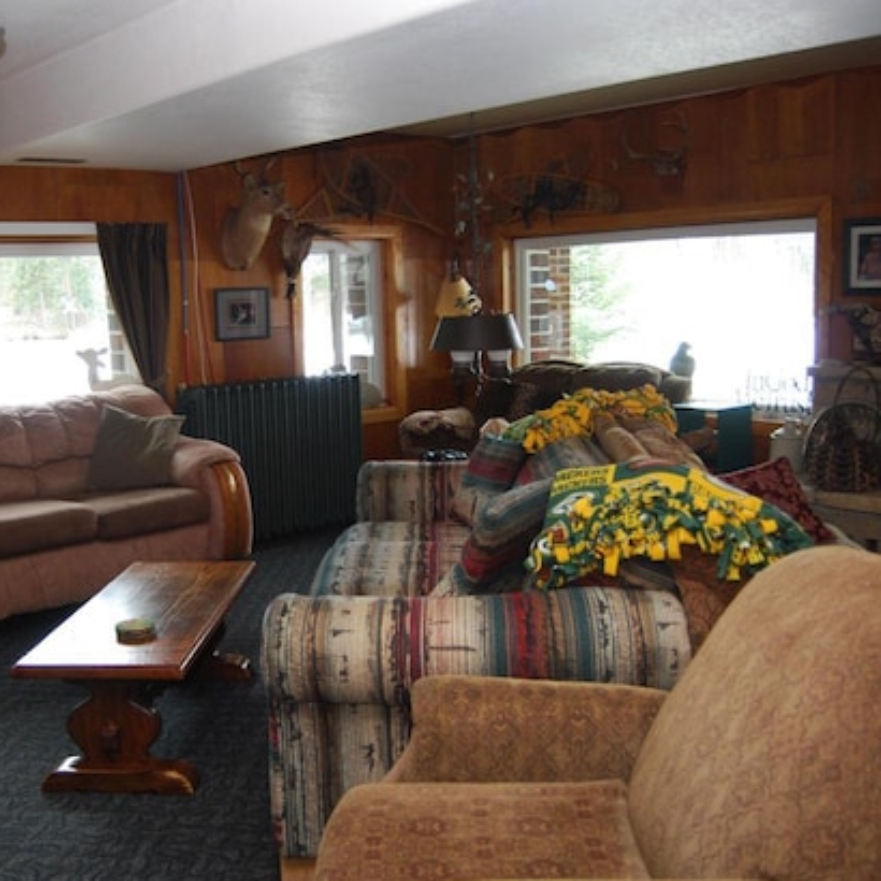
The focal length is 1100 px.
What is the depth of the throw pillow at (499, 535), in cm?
278.3
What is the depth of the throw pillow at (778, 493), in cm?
292.4
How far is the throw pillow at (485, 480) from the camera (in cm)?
414.1
